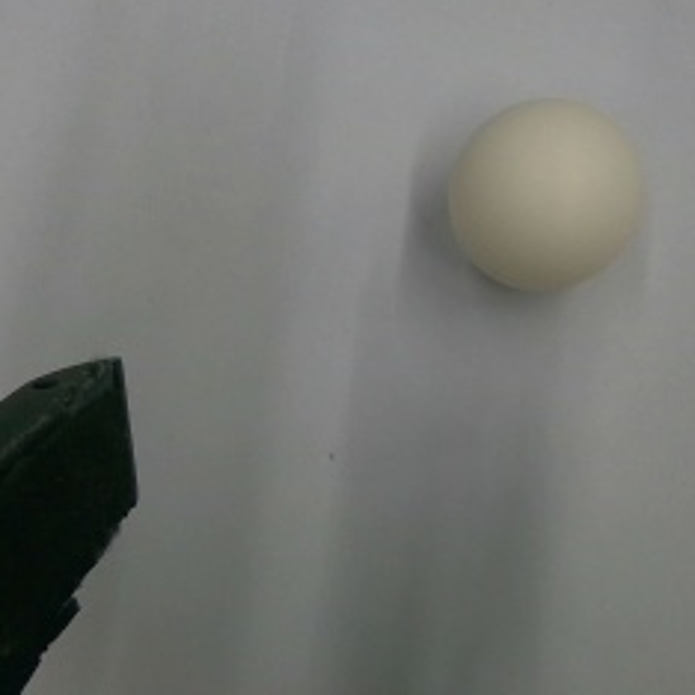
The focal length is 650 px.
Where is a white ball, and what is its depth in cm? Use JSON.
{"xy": [547, 194], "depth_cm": 12.6}
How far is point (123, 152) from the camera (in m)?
0.180
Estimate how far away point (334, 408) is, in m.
0.166
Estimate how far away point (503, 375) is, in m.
0.162
